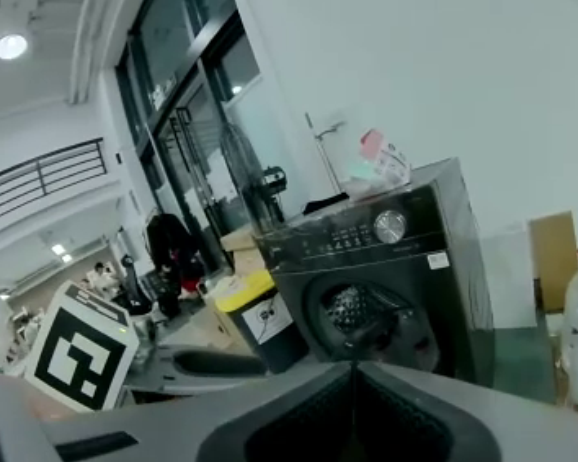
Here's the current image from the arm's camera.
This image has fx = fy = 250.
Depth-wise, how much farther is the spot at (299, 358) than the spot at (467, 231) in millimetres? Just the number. 862
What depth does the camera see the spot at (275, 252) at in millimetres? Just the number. 760
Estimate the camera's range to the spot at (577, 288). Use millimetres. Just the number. 457
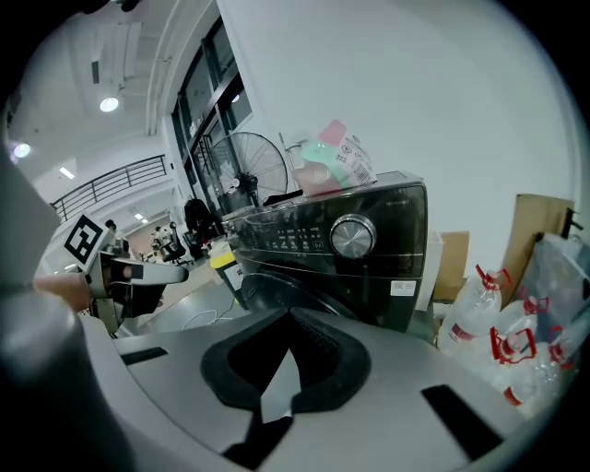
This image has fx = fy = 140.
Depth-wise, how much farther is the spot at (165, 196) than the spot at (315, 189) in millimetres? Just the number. 3207
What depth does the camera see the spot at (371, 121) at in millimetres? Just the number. 568
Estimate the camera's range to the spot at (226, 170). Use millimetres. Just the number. 2044
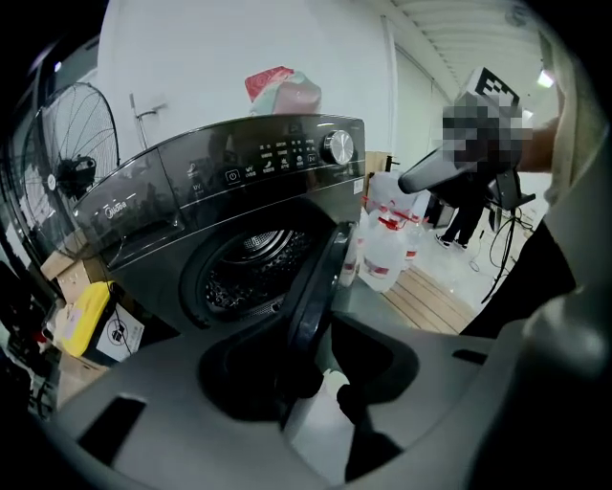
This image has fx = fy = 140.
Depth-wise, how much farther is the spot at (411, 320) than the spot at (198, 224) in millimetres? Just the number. 553
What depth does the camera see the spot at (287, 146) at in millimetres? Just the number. 200
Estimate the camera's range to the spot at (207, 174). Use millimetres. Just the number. 164
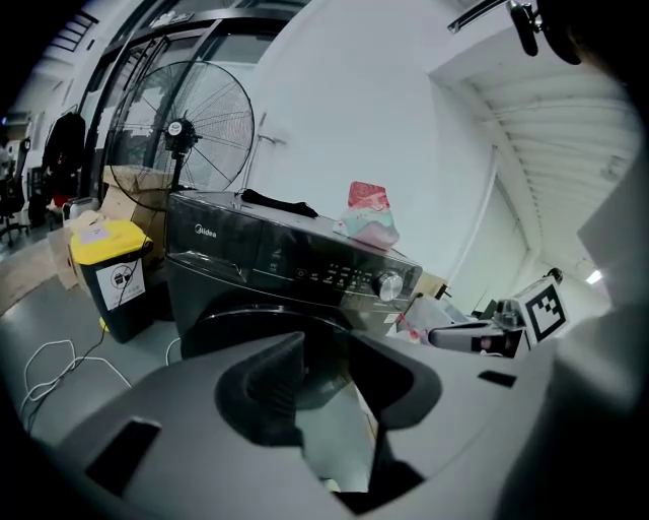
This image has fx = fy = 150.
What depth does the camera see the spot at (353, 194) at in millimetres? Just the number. 454
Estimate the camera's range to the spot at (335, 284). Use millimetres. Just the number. 302
